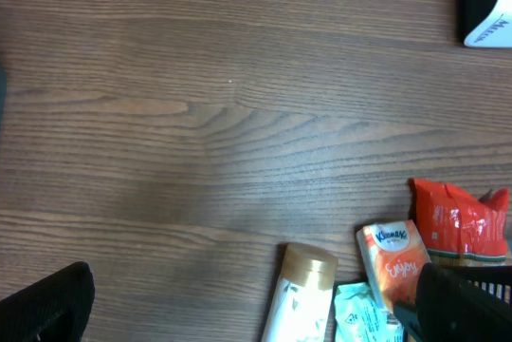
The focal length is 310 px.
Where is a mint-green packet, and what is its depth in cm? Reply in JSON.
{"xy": [368, 324], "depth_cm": 28.0}
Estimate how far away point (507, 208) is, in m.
0.291
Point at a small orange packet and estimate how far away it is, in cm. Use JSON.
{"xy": [392, 246], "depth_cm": 28.0}
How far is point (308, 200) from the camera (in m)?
0.311
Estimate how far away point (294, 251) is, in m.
0.273
